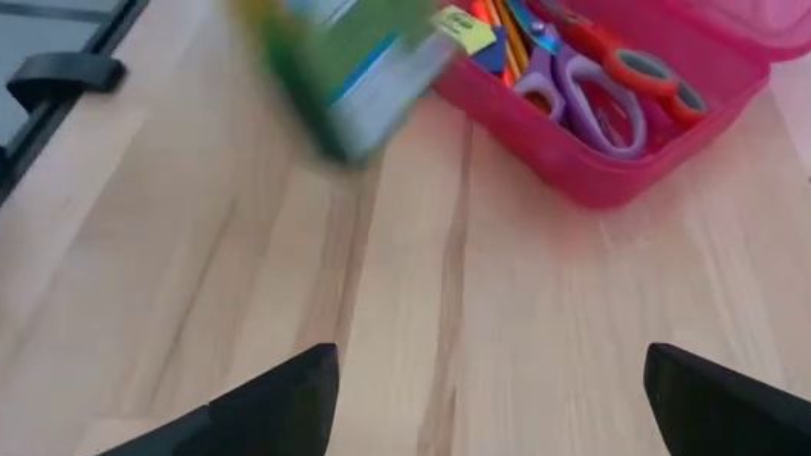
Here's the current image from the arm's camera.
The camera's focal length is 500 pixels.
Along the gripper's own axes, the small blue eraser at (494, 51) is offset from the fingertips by 0.8 in to the right, 3.1 in up and 8.8 in forward.
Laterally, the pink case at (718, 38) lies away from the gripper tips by 5.8 in to the right.
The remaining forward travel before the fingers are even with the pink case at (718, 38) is 8.4 in.
